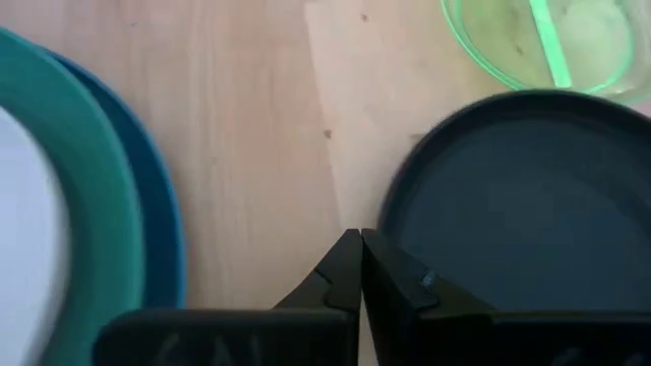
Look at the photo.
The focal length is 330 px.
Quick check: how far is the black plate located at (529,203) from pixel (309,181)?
11.9 cm
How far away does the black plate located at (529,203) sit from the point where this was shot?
17.6 cm
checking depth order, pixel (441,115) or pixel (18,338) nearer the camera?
pixel (18,338)
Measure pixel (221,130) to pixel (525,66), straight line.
19.2 cm
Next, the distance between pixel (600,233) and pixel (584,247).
1.4 cm
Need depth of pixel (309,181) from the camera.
17.3 cm
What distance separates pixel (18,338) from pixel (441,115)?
21.5 cm
